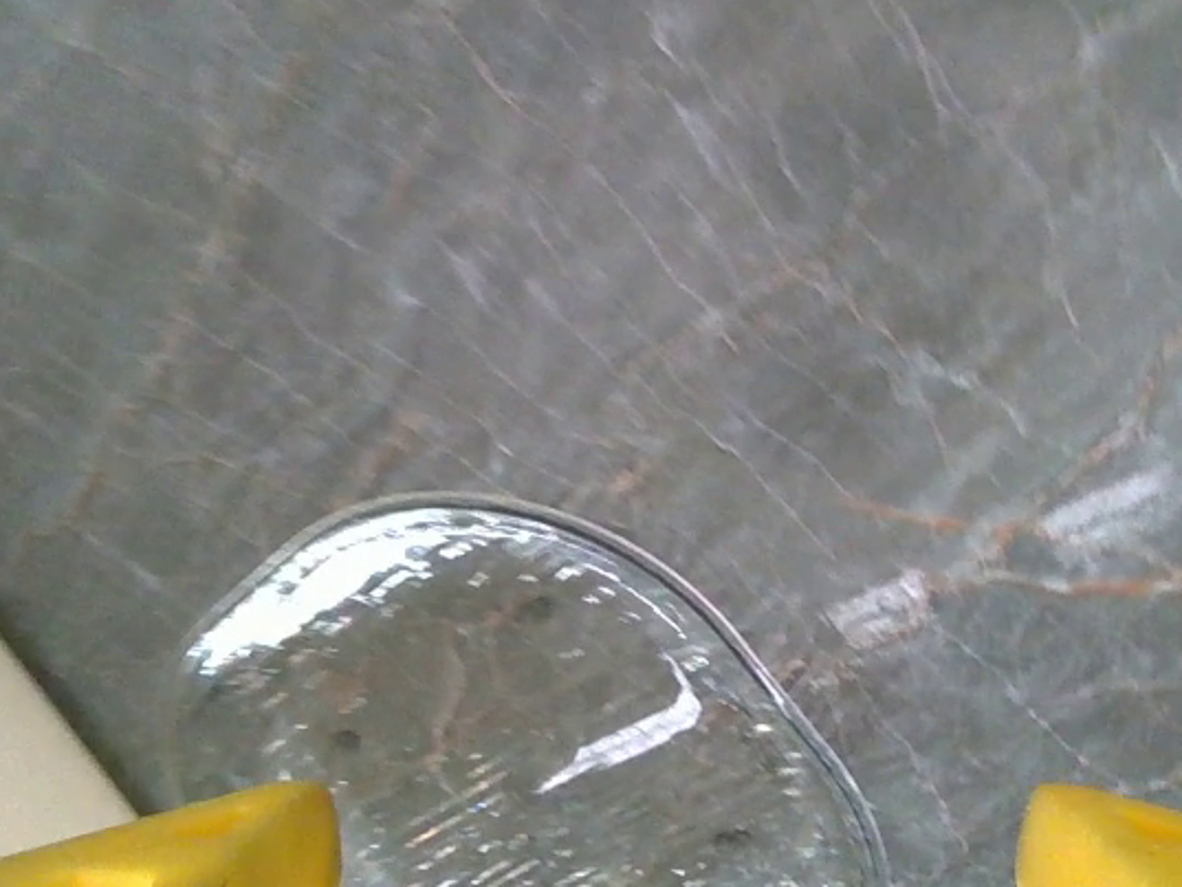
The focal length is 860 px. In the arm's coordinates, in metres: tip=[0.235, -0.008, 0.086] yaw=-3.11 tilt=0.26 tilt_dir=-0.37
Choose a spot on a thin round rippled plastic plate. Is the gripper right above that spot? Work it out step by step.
Thin round rippled plastic plate: at (604, 833)
Going straight down, the gripper lands at: (775, 559)
Gap right in the picture ≈ -0.036 m
Gap up in the picture ≈ -0.070 m
Picture right, in the arm's axes = (cos(yaw), sin(yaw)) = (cos(-3.11), sin(-3.11)) = (-1.000, -0.032)
Picture up, in the arm's axes = (-sin(yaw), cos(yaw)) = (0.032, -1.000)
Move = gap right · picture right + gap up · picture up = -0.036 · (-1.000, -0.032) + (-0.070) · (0.032, -1.000) = (0.034, 0.071) m
Target = tip + move = (0.235, -0.008) + (0.034, 0.071) = (0.269, 0.063) m
Distance to move = √(0.034² + 0.071²) = 0.079 m
Lined up (within 0.02 m)? 0.079 ≥ 0.02, so no
